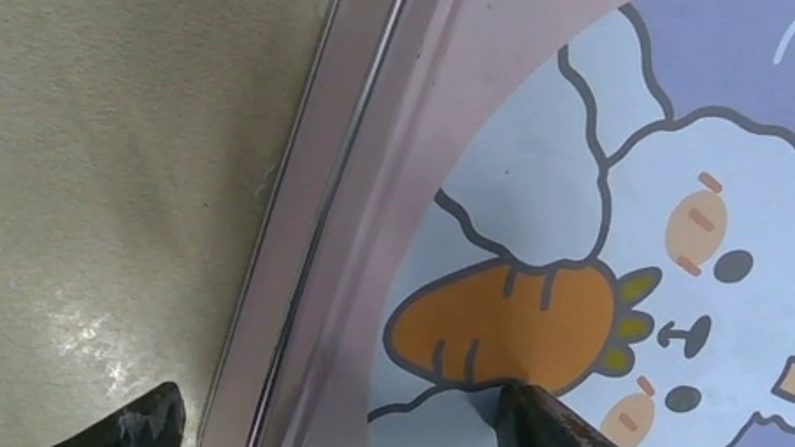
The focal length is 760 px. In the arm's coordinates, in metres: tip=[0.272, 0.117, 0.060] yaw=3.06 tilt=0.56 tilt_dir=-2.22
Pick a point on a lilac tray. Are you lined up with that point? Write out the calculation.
Lilac tray: pixel (708, 170)
Where the gripper would land: (356, 401)
Offset right in the picture ≈ 0.068 m
Offset up in the picture ≈ 0.044 m
Picture right, in the arm's axes = (cos(yaw), sin(yaw)) = (cos(3.06), sin(3.06)) = (-0.997, 0.082)
Picture up, in the arm's axes = (-sin(yaw), cos(yaw)) = (-0.082, -0.997)
Move = offset right × picture right + offset up × picture up = 0.068 × (-0.997, 0.082) + 0.044 × (-0.082, -0.997) = (-0.071, -0.038) m
New position = tip + move = (0.272, 0.117) + (-0.071, -0.038) = (0.201, 0.079) m
Distance to move = √((-0.071)² + (-0.038)²) = 0.081 m
Lined up (within 0.02 m)? 0.081 ≥ 0.02, so no
